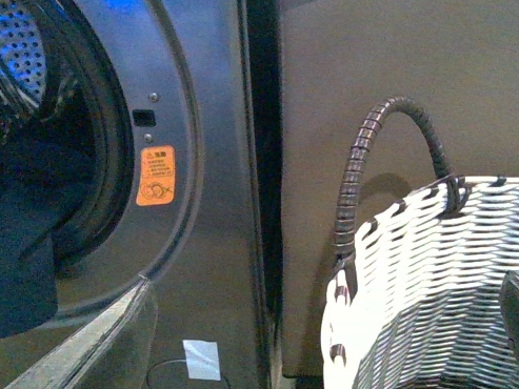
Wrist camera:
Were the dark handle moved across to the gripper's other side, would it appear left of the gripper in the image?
yes
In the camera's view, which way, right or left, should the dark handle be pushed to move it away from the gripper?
right
